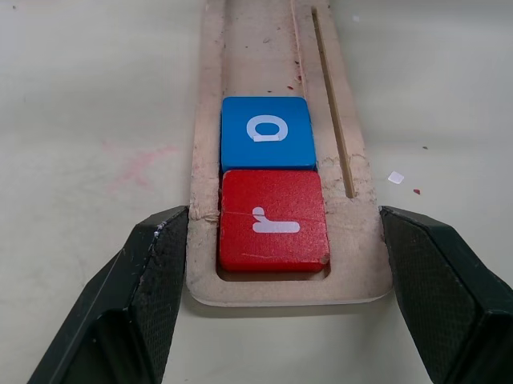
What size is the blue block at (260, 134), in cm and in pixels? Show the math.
True size ~ 3.1 cm
Edge pixels: (221, 134), (312, 134)
Size in the image = 312 - 221 = 91 px
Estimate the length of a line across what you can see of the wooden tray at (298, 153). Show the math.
True size ~ 6.0 cm
Edge pixels: (193, 153), (364, 153)
Size in the image = 364 - 193 = 171 px
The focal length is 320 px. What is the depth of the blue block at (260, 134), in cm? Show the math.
Distance from the camera = focal length * true size / size in the image = 320 * 3.1 / 91 = 10.9 cm
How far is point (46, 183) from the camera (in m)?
0.11
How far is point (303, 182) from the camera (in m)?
0.10
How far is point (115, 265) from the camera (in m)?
0.07
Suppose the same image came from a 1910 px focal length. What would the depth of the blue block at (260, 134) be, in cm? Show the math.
Distance from the camera = focal length * true size / size in the image = 1910 * 3.1 / 91 = 65.1 cm
